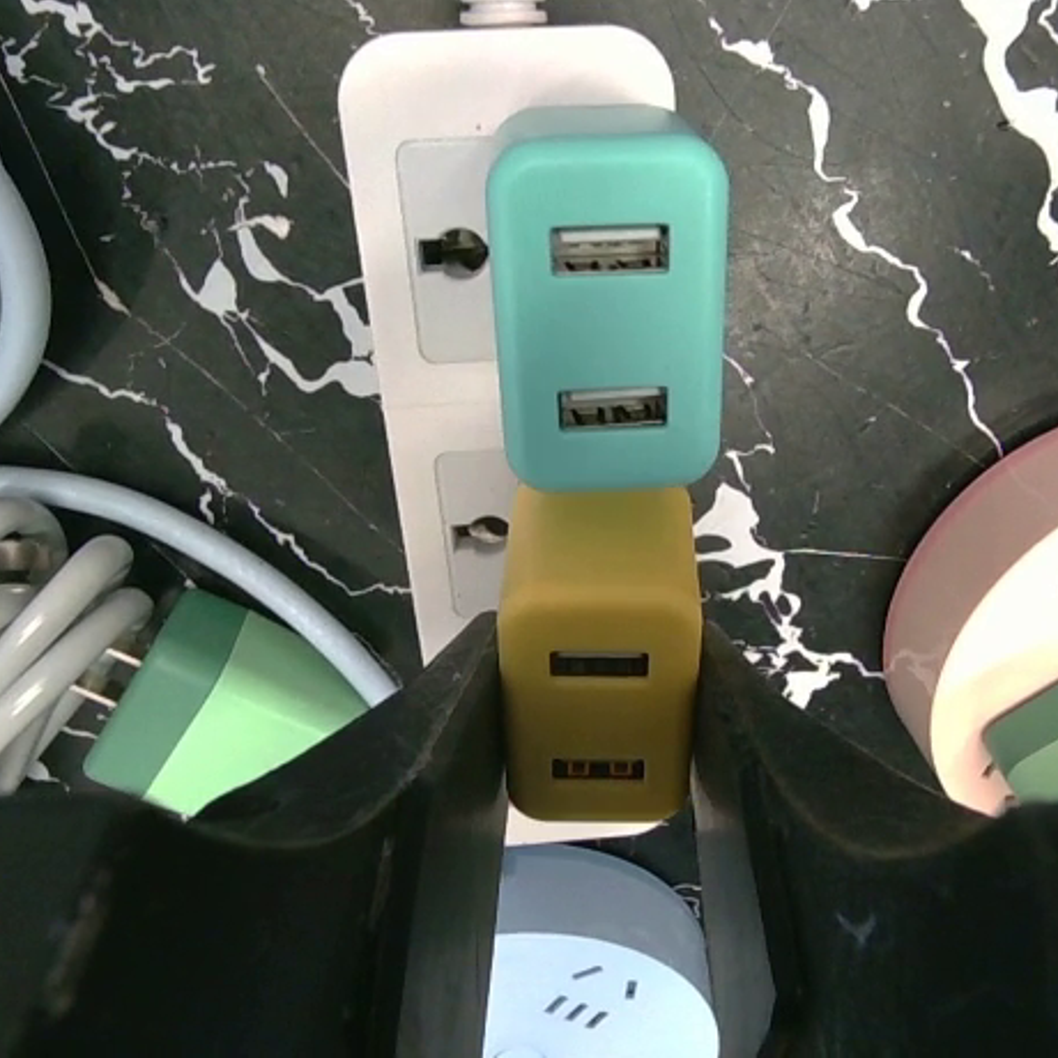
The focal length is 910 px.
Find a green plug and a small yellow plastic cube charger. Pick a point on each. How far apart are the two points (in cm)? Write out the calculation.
Green plug: at (231, 695), depth ≈ 17.8 cm
Small yellow plastic cube charger: at (599, 596), depth ≈ 11.1 cm
Difference across the image ≈ 7.8 cm
Depth difference = 17.8 - 11.1 = 6.7 cm
Distance = sqrt(difference across the image^2 + depth difference^2) = sqrt(7.8^2 + 6.7^2) = 10.3 cm
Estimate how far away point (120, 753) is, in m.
0.181
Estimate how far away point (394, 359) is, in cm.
14.4
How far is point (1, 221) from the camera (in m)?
0.132
